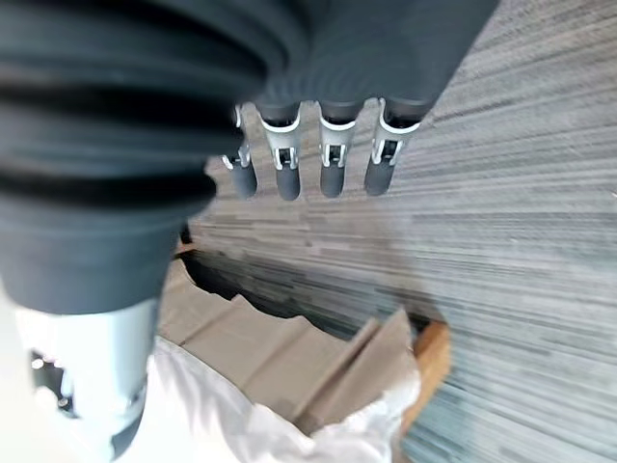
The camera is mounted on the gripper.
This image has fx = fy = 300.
Q1. Give me the depth of the spot at pixel <478, 293>.
(A) 17.0 cm
(B) 62.7 cm
(C) 32.6 cm
A1. (B)

Q2. Which is at a greater distance from the camera, the spot at pixel <402, 174> or the spot at pixel <611, 264>?
(A) the spot at pixel <402, 174>
(B) the spot at pixel <611, 264>
A2. (A)

Q3. Does the spot at pixel <322, 347> fall at a range of less than 30 cm from the camera?
(A) No
(B) Yes
A3. (A)

Q4. Looking at this photo, is the spot at pixel <482, 174> farther from the camera than the spot at pixel <539, 120>?
(A) Yes
(B) No
A4. (A)

Q5. From this vantage point, how far off is the spot at pixel <597, 216>?
(A) 187.3 cm
(B) 93.6 cm
(C) 46.8 cm
A5. (C)

